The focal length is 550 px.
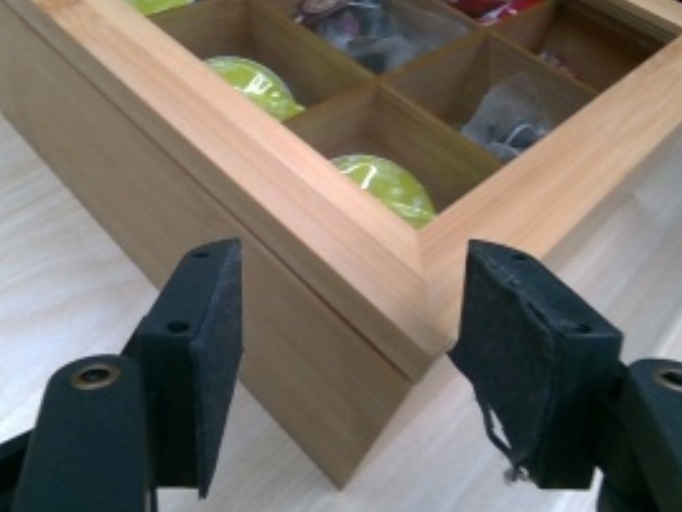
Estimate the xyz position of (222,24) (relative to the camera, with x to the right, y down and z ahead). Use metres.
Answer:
(-0.046, -0.089, 0.210)

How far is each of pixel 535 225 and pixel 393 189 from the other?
59 millimetres

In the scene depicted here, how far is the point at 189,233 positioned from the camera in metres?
0.166

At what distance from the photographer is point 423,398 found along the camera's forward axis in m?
0.163

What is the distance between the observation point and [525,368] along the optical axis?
8.0cm

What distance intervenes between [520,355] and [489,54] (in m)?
0.178

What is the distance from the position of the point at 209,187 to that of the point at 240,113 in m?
0.024

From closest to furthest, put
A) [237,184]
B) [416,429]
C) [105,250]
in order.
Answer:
[237,184] < [416,429] < [105,250]

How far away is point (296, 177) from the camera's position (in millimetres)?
128

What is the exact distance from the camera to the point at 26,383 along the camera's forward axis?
175 mm

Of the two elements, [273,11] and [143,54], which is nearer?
[143,54]

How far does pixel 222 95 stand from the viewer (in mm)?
151

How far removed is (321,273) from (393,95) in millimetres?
90

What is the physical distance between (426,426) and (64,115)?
0.170 metres

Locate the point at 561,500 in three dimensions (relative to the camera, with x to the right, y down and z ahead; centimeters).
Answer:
(7.3, 8.1, 18.7)

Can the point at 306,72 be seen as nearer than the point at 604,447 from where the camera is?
No

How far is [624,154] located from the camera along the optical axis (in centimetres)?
16.8

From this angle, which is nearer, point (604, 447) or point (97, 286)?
point (604, 447)

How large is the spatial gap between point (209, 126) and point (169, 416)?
0.277ft

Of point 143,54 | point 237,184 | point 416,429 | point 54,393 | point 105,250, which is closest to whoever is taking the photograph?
point 54,393

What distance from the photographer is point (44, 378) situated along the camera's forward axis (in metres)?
0.177

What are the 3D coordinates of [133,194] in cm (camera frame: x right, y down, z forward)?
(-7.0, -2.1, 18.2)

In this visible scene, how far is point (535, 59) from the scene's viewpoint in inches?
8.65
